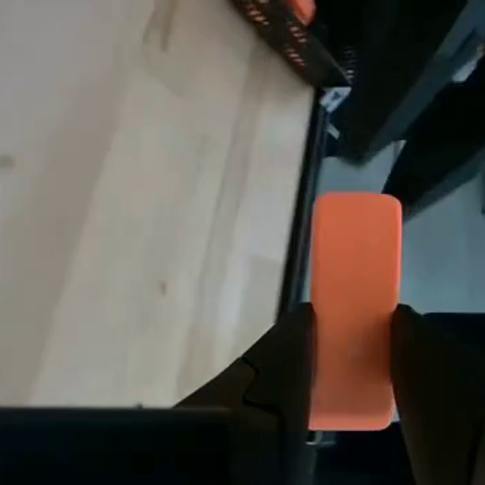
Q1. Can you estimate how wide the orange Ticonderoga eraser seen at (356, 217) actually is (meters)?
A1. About 0.018 m

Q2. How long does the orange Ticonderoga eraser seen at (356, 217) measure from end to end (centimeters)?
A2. About 5.4 cm

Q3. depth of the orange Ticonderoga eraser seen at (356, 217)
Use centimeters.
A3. About 10.2 cm

